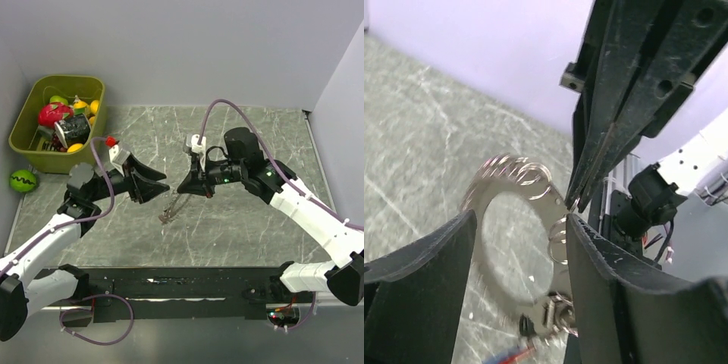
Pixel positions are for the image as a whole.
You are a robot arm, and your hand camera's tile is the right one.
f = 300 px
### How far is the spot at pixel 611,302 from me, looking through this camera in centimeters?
Estimated at 6.5cm.

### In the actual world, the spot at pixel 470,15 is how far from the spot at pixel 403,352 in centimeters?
Approximately 77.1cm.

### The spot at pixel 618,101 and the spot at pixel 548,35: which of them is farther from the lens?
The spot at pixel 548,35 is the farther one.

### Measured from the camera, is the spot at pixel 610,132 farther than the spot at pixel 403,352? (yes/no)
yes

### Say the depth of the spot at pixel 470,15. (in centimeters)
The camera is 69.1cm from the spot at pixel 470,15.

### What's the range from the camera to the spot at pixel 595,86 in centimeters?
Somewhere near 15.6cm.

